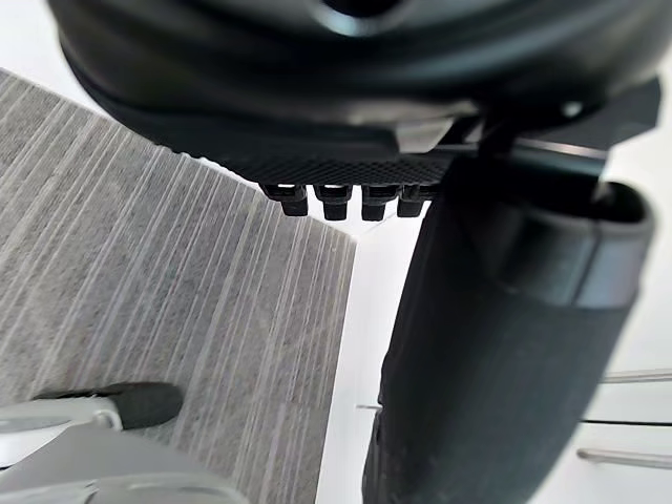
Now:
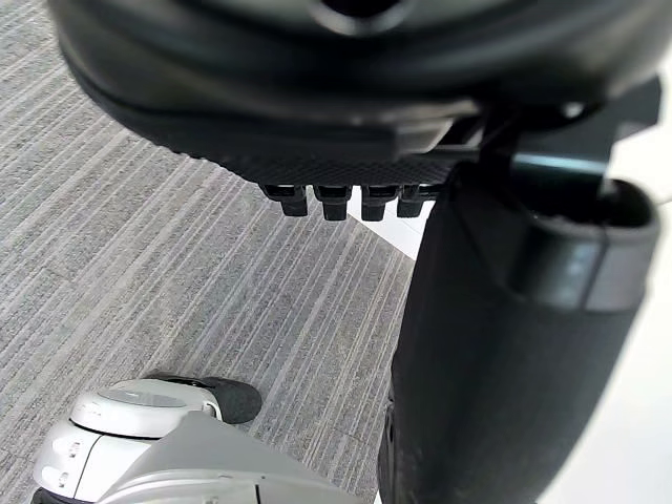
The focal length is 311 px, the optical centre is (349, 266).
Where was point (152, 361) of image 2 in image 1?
[39, 381]
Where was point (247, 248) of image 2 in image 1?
[128, 236]
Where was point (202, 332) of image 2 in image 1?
[92, 338]
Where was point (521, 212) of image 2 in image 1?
on the gripper
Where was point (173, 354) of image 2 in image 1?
[62, 368]
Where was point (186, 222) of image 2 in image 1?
[42, 217]
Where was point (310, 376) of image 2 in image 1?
[233, 356]
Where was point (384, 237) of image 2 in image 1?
hidden
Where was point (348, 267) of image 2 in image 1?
[254, 238]
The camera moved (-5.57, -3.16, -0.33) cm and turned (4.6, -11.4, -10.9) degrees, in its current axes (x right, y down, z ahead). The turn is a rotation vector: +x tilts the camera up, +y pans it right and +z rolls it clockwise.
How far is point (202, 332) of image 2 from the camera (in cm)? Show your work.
In image 1: (92, 338)
Lens distortion: small
Without the rotation = (92, 338) rotated by (-4.6, 11.4, 10.9) degrees = (170, 314)
Parallax in x = 170 − 202 = -32 px
Pixels from centre = 170 − 349 = -179 px
Depth = (focal length × move right − pixels from centre × move ahead) / parallax = (311 × (-5.57) − (-179) × (-0.33)) / (-32) = (-1732.27 − 59.07) / (-32) = -1791.34 / (-32) = 56.0 cm
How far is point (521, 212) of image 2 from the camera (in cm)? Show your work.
In image 1: it moves with the camera, so can't triangulate
Depth by eye ≈ 4.1 cm
